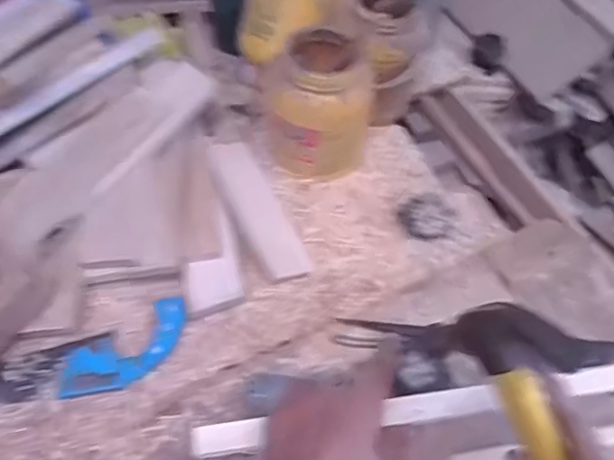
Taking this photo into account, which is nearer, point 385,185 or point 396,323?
point 396,323

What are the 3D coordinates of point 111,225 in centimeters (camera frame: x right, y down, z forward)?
(-25.9, -0.5, 76.2)

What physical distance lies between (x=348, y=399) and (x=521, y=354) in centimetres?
13.4

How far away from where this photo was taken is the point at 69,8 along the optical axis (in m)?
0.845

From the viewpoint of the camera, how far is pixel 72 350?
29.00 inches

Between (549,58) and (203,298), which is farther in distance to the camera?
(549,58)

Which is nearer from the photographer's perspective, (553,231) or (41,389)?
(41,389)

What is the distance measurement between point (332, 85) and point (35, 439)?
0.568 meters

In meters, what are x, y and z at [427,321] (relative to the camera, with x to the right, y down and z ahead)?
(0.166, 0.127, 0.773)

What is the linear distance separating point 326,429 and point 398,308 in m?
0.394

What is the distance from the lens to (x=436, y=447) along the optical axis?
65.5cm

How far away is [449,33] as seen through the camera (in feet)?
4.396

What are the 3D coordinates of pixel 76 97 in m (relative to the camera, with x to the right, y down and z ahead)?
(-0.330, -0.190, 0.824)

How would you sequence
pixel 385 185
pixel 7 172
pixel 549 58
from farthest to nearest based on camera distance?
pixel 549 58 → pixel 385 185 → pixel 7 172

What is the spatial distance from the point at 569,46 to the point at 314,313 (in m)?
0.981

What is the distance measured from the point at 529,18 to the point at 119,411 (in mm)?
1284

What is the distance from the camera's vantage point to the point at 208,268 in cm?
78.6

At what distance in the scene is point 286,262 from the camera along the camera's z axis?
82.9 centimetres

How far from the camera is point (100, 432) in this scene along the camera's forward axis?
2.231 feet

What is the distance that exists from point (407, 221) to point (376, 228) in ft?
0.166

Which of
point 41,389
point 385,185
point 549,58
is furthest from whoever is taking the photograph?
point 549,58

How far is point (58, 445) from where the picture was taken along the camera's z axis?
0.669m

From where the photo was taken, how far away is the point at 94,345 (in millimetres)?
743
